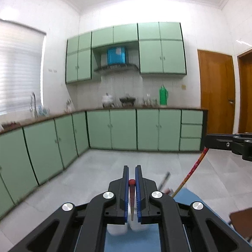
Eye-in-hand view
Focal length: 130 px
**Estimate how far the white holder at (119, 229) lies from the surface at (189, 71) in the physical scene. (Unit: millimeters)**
around 2665 millimeters

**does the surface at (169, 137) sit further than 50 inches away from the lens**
yep

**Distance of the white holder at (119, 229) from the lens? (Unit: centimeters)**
around 30.6 centimeters

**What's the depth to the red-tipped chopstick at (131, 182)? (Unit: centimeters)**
around 10.1 centimeters

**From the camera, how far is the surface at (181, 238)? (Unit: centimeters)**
around 3.9 centimeters

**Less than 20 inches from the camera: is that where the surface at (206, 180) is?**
nope

